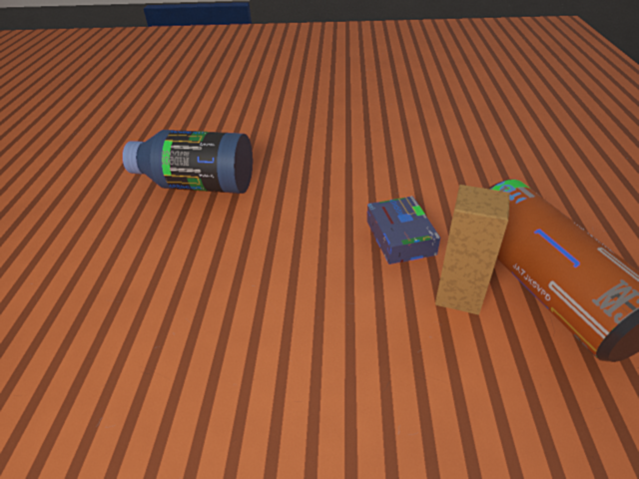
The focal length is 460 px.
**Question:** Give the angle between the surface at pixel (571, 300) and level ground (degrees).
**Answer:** 71 degrees

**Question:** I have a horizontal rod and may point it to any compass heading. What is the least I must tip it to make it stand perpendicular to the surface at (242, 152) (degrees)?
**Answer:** 0 degrees

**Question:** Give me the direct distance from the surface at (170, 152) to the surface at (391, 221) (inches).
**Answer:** 8 in

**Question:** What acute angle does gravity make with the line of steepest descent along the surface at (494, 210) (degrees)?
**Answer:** 90 degrees

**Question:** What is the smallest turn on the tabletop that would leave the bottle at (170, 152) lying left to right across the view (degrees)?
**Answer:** 9 degrees

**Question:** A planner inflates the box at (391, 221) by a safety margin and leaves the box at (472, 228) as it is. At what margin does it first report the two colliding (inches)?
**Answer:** 1 in

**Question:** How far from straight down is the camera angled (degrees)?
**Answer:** 48 degrees

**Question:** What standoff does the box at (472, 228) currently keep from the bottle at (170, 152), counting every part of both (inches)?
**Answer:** 7 in

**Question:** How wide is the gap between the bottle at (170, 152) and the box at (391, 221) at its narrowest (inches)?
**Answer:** 5 in

